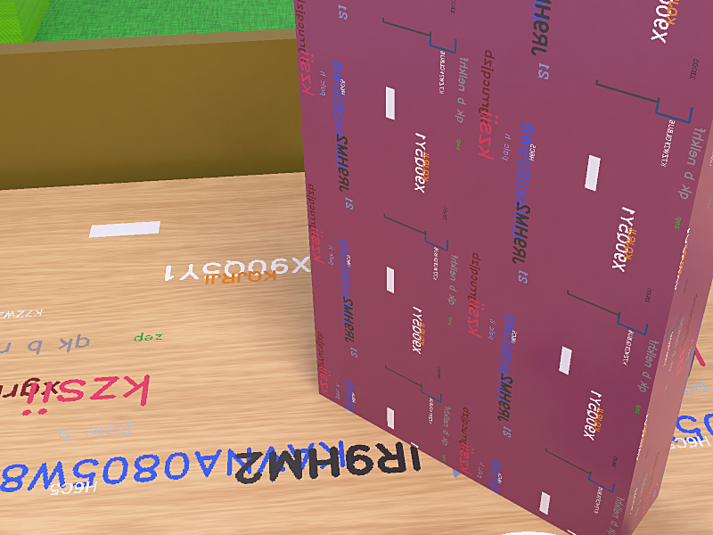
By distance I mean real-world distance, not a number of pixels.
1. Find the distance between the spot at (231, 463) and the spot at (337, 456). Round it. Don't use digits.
Six centimetres
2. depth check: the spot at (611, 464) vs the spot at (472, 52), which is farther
The spot at (611, 464)
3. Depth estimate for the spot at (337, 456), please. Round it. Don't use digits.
Fifty-six centimetres
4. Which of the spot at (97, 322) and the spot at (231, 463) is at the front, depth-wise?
The spot at (231, 463)
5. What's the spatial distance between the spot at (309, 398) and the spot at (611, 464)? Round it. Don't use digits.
Twenty centimetres
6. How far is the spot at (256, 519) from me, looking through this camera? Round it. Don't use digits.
Fifty-two centimetres
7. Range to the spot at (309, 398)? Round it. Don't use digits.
Sixty centimetres
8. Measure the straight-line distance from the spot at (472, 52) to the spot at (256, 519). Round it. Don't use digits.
Twenty-eight centimetres
